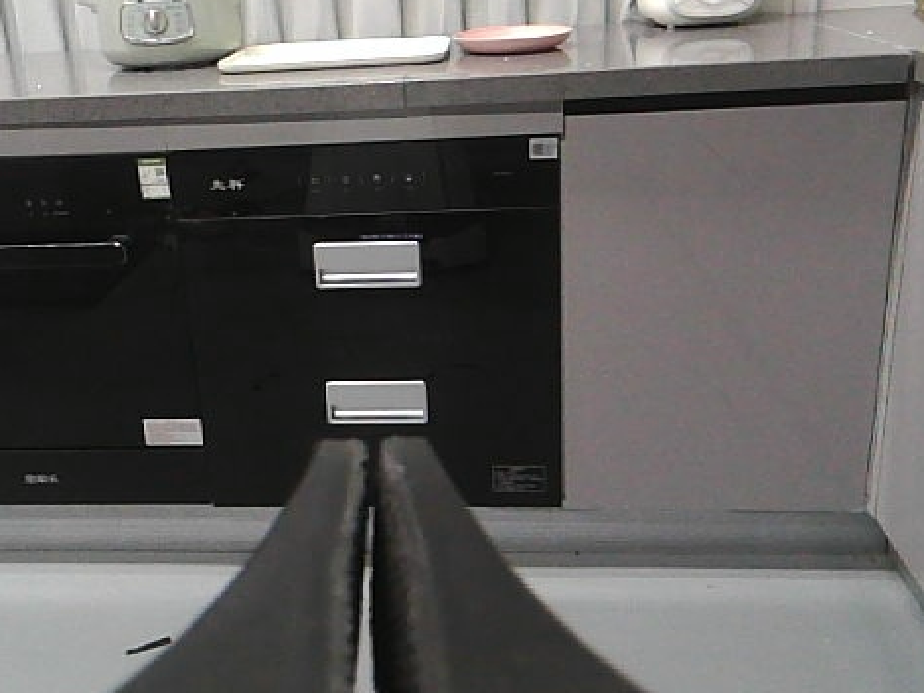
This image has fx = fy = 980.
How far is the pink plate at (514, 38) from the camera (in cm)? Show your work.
Physical size ≈ 17.4 cm
Endpoints: (459, 42), (567, 36)
Apparent size = √((567 - 459)² + (42 - 36)²) = 108 px
Distance = focal length × physical size / apparent size = 980 × 17.4 / 108 = 157.9 cm
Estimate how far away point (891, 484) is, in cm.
148.2
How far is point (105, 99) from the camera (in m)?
1.453
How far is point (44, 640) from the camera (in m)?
1.554
